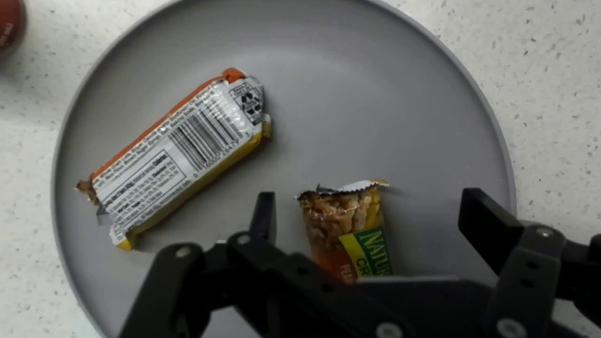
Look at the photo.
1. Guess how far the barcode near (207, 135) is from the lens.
Around 0.178 m.
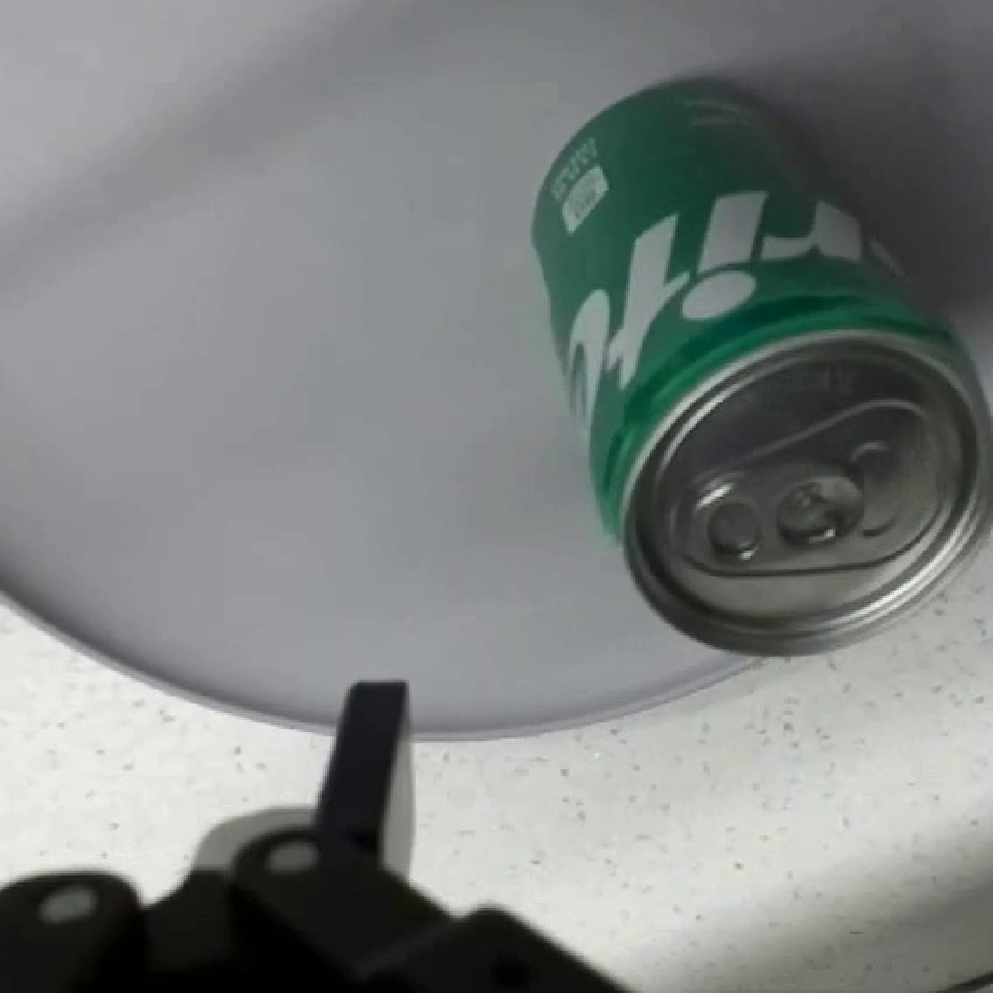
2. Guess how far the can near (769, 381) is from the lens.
Around 0.165 m.
